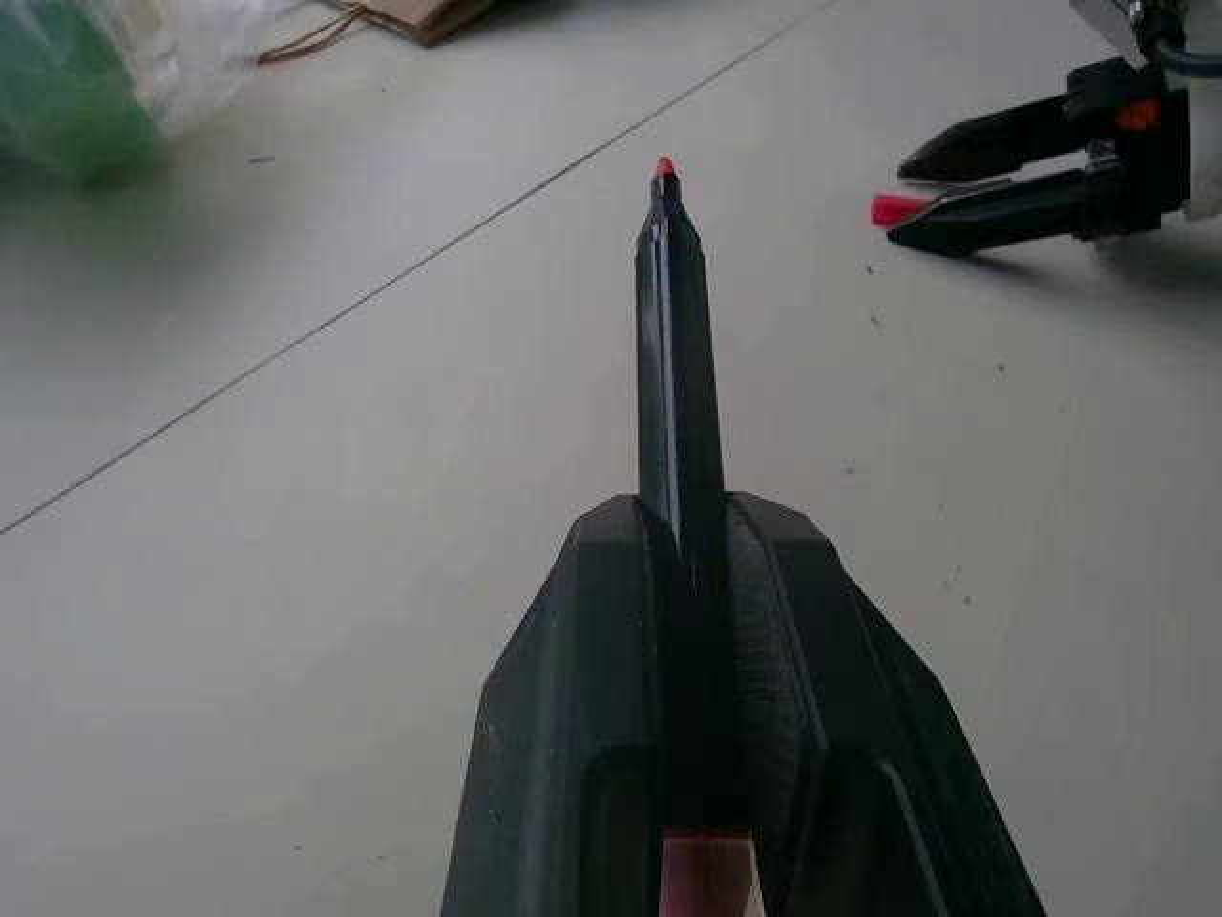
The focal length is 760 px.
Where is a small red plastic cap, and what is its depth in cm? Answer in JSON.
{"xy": [892, 209], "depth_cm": 30.3}
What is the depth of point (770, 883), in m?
0.067
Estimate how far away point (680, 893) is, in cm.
7.5
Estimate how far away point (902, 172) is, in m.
0.324
